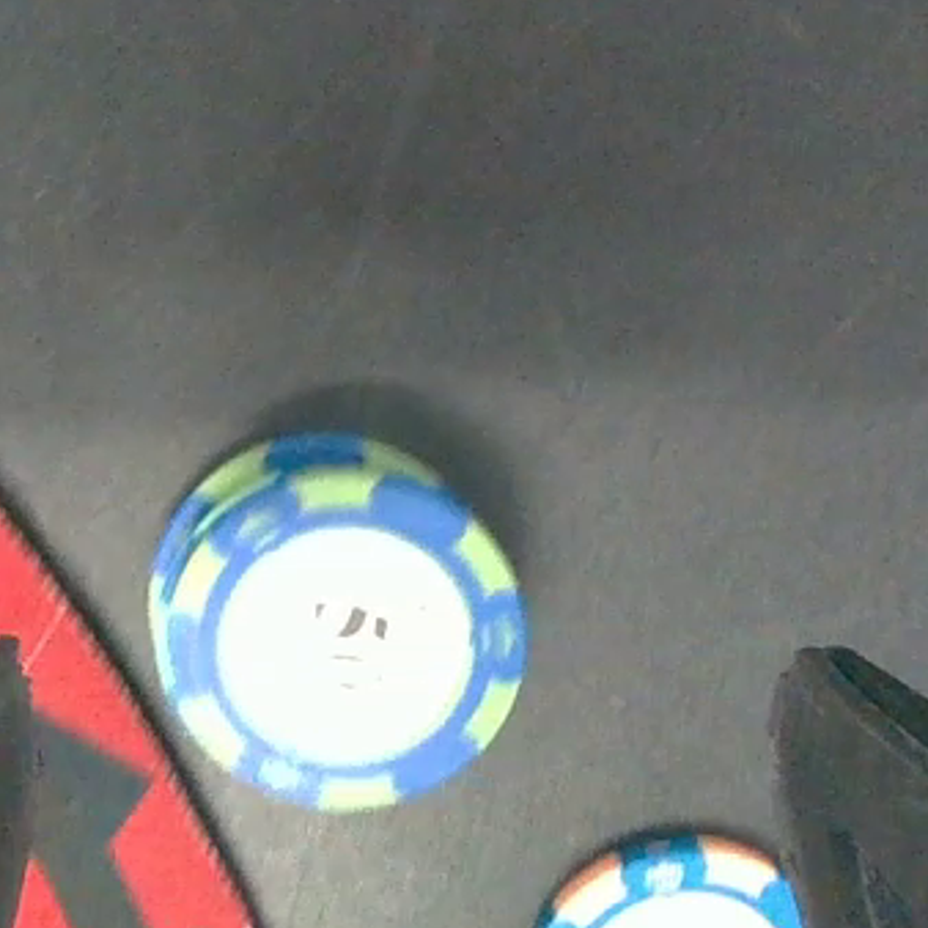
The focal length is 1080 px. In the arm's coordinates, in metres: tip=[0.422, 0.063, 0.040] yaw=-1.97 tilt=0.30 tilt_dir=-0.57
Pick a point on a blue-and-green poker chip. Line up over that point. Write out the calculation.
Blue-and-green poker chip: at (339, 621)
Spot straight below the gripper: (392, 613)
Offset right in the picture ≈ -0.005 m
Offset up in the picture ≈ -0.001 m
Picture right, in the arm's axes = (cos(yaw), sin(yaw)) = (cos(-1.97), sin(-1.97)) = (-0.389, -0.921)
Picture up, in the arm's axes = (-sin(yaw), cos(yaw)) = (0.921, -0.389)
Move = offset right * picture right + offset up * picture up = -0.005 * (-0.389, -0.921) + (-0.001) * (0.921, -0.389) = (0.001, 0.005) m
Target = tip + move = (0.422, 0.063) + (0.001, 0.005) = (0.423, 0.068) m
Length of the move = sqrt(0.001^2 + 0.005^2) = 0.005 m
Lined up already (within 0.02 m)? 0.005 < 0.02, so yes
